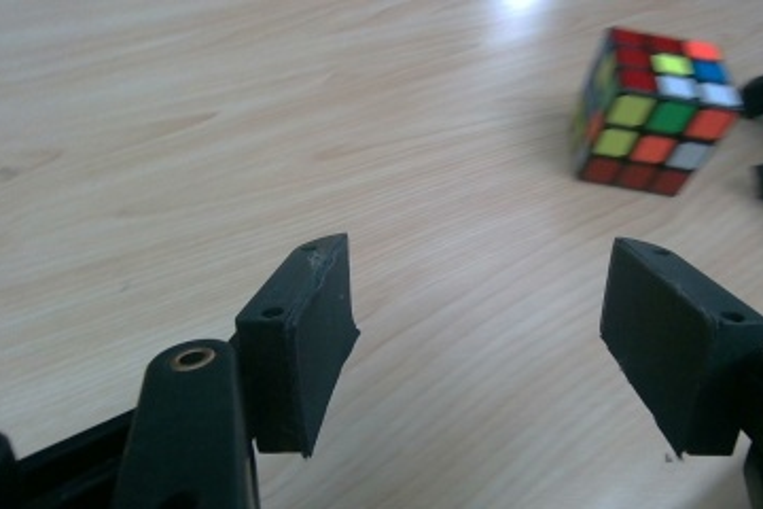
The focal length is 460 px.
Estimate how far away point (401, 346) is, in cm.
18.0
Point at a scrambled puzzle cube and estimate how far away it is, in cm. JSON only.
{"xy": [660, 102], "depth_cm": 20.2}
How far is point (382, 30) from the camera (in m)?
0.31
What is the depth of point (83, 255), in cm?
18.8
